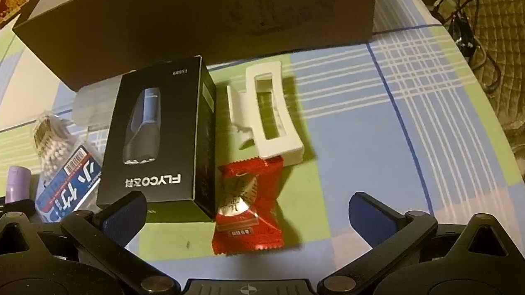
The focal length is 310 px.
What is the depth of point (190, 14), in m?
0.24
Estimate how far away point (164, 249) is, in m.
0.22
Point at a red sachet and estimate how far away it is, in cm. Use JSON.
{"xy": [247, 225], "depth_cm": 18.9}
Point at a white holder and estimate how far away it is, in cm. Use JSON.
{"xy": [243, 103], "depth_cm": 24.1}
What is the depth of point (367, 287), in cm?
5.6
